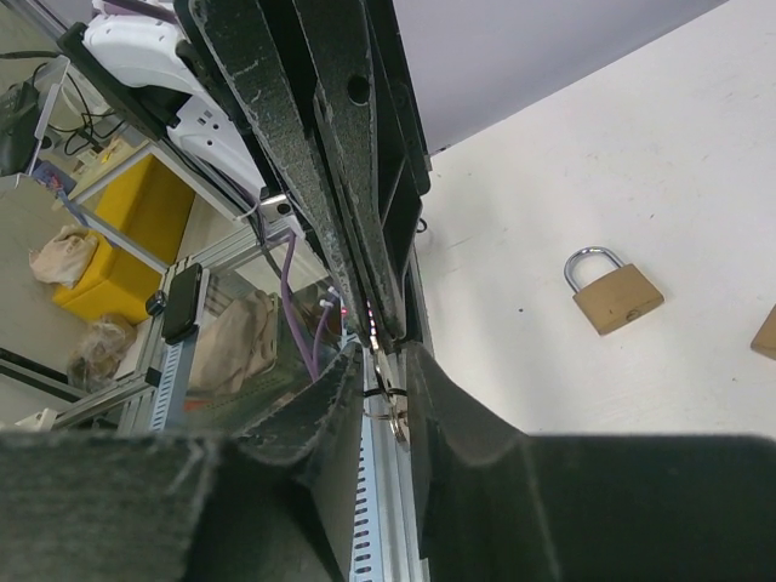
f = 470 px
how much left or right till im lined up with the brass padlock seen at (618, 297)
Report lengths in metres. A rough figure will do.
right by 0.22 m
